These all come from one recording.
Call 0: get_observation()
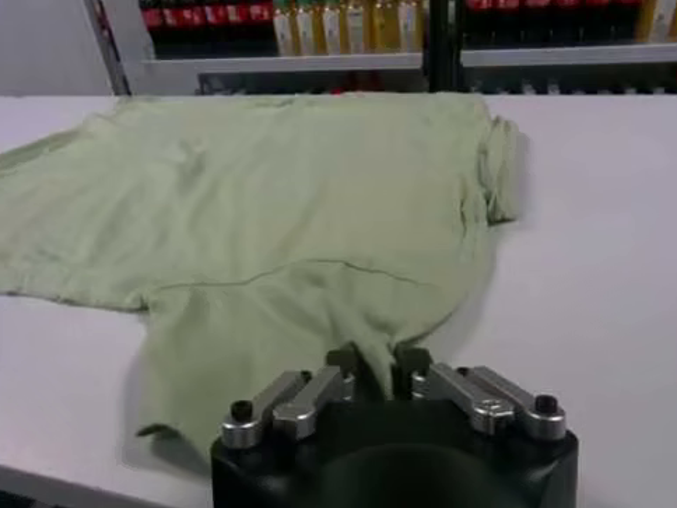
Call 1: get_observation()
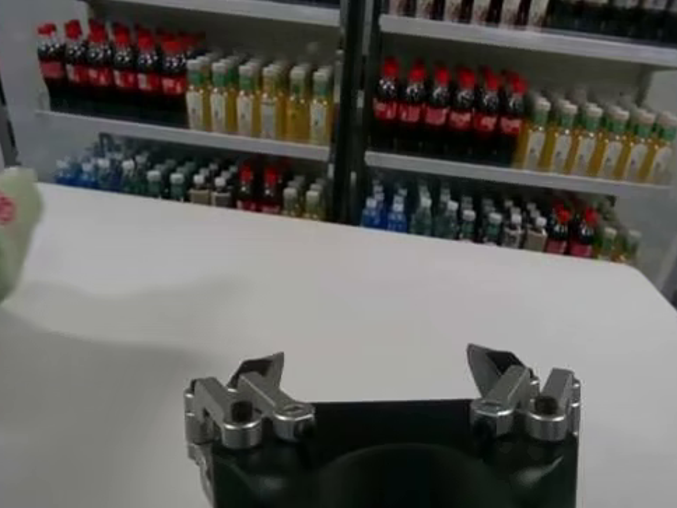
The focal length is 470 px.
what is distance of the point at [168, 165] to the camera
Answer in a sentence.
The estimated depth of the point at [168, 165] from the camera is 61.5 inches.
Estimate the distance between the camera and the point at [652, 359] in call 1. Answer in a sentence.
The z-distance from the camera to the point at [652, 359] in call 1 is 18.0 inches.
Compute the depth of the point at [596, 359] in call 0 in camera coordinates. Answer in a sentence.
Seen from the camera, the point at [596, 359] in call 0 lies at a depth of 11.0 inches.
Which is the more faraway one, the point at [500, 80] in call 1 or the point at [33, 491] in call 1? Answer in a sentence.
As for the point at [500, 80] in call 1 and the point at [33, 491] in call 1, the farther away is the point at [500, 80] in call 1.
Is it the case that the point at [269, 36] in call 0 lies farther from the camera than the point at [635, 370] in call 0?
yes
